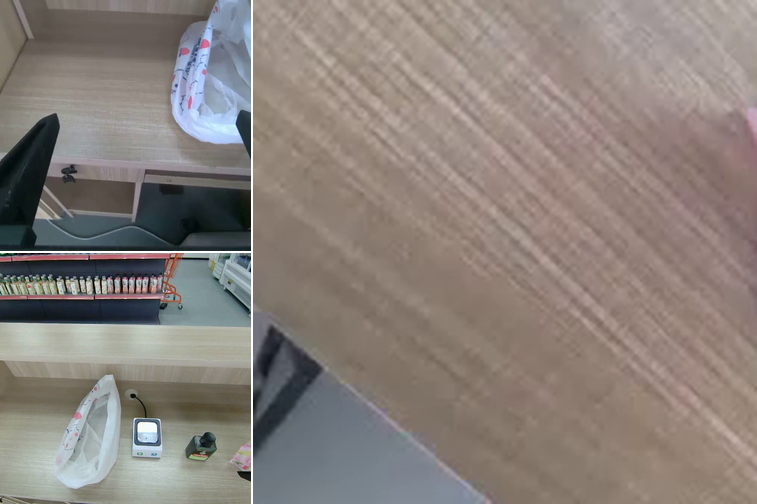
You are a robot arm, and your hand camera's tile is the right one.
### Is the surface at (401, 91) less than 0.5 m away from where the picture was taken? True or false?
true

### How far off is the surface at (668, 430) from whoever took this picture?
about 0.285 m

